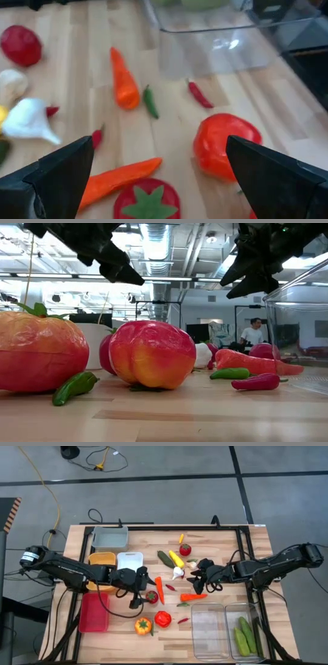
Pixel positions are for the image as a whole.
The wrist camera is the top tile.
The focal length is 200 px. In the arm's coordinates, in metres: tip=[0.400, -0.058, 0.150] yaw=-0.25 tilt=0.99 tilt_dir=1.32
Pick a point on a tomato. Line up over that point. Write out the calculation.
Tomato: at (147, 201)
Going straight down, the gripper lands at: (153, 190)
Error right in the image ≈ -0.005 m
Error up in the image ≈ -0.009 m
Image right, in the arm's axes = (cos(yaw), sin(yaw)) = (cos(-0.25), sin(-0.25)) = (0.969, -0.247)
Image up, in the arm's axes = (-sin(yaw), cos(yaw)) = (0.247, 0.969)
Move = error right * image right + error up * image up = -0.005 * (0.969, -0.247) + (-0.009) * (0.247, 0.969) = (-0.007, -0.007) m
New position = tip + move = (0.400, -0.058) + (-0.007, -0.007) = (0.393, -0.065) m
Length of the move = sqrt((-0.007)^2 + (-0.007)^2) = 0.010 m
Lined up to begin with (within 0.02 m)? 0.010 < 0.02, so yes
